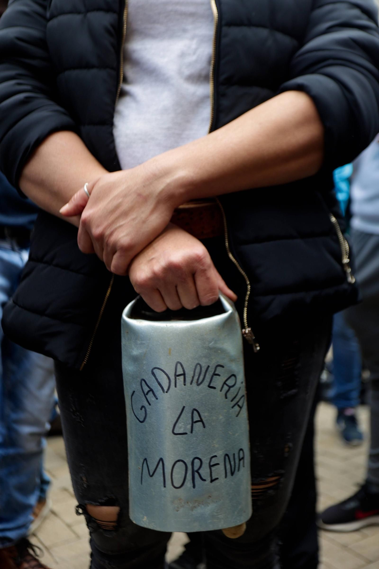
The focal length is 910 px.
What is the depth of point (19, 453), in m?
2.08
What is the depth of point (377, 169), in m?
2.30
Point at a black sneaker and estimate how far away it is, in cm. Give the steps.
Location: (349, 426)
Edge pixels: (342, 409), (355, 445)
Span in the image = sqrt((355 - 342)**2 + (445 - 409)**2) = 38 px
True span ~ 13.0 cm
Depth = focal length * true span / span in the image = 910 * 13.0 / 38 = 311.3 cm
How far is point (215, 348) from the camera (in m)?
1.10
